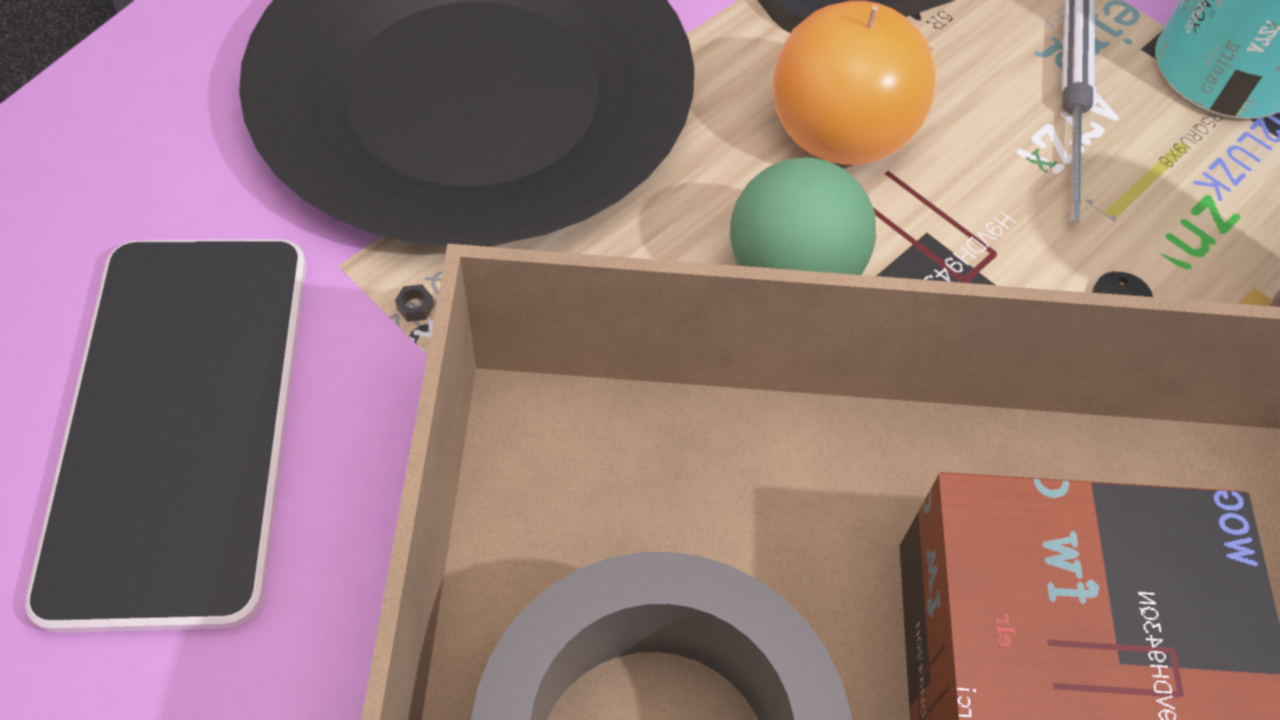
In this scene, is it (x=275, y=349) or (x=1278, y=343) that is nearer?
(x=1278, y=343)

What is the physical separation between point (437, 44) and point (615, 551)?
258 mm

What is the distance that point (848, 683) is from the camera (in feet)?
1.276

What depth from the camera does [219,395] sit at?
42.8cm

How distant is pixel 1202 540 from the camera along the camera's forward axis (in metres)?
0.355

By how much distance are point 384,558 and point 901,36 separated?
28.5 centimetres

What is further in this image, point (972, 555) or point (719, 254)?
point (719, 254)

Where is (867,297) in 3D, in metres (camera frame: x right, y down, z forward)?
(0.076, -0.021, 0.390)

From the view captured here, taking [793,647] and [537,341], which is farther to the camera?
[537,341]

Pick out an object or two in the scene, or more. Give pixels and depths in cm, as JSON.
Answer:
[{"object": "nut", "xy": [414, 294], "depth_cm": 46.1}, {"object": "phone", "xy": [173, 441], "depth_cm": 41.8}]

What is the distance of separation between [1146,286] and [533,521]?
0.270 meters

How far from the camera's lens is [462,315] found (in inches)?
15.71

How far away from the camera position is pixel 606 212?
491 mm

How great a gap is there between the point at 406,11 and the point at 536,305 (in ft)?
0.687

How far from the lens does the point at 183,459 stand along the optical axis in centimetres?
41.4

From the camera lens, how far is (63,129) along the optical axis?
50.1 centimetres

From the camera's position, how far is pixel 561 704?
1.250 feet

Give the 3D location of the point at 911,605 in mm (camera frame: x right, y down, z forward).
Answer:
(91, 82, 391)
